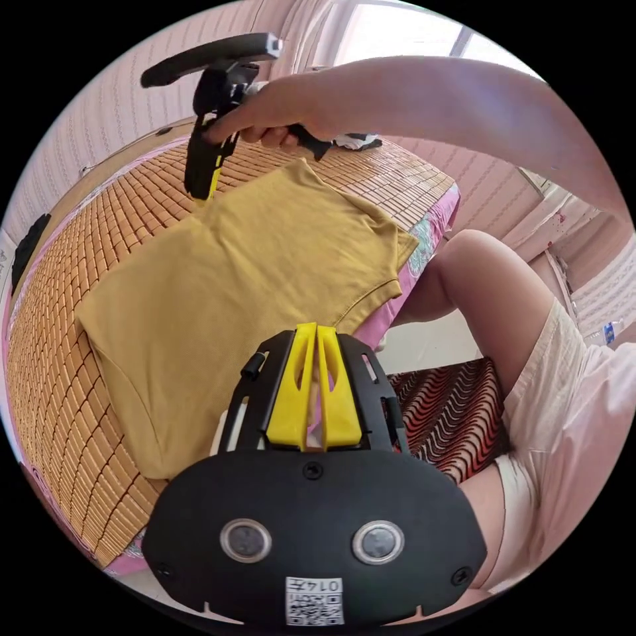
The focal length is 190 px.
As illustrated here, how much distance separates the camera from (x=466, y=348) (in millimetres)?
979

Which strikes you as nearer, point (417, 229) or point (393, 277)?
point (393, 277)

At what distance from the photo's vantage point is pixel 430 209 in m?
0.38

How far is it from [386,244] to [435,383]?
0.30 meters

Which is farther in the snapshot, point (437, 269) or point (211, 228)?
point (437, 269)

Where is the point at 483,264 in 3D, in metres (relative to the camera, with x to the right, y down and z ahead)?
(0.317, -0.115, 0.267)

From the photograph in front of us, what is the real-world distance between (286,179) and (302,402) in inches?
14.92

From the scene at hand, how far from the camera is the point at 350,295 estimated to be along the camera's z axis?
21.9 centimetres

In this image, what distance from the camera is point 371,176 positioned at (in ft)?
1.25

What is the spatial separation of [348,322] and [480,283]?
29.8cm

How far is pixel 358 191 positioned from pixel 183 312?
1.249 ft

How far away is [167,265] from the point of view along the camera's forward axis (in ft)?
0.61

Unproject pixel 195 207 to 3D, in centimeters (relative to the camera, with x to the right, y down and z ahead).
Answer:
(-21.2, -19.6, 23.5)

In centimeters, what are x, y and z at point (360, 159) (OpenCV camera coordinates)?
(11.8, -49.1, 42.3)

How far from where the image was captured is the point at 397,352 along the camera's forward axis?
2.792ft

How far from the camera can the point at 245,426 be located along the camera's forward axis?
6.1cm

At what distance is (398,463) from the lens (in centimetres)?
4.6

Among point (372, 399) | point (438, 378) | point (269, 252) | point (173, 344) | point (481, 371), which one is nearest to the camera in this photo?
point (372, 399)

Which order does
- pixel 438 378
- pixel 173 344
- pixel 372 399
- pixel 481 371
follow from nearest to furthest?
pixel 372 399 → pixel 173 344 → pixel 481 371 → pixel 438 378

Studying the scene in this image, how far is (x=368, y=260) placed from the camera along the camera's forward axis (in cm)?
24.6

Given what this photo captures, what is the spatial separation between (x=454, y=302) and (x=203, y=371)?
475 mm

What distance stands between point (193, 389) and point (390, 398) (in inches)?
6.63

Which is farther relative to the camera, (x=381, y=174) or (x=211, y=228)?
(x=381, y=174)
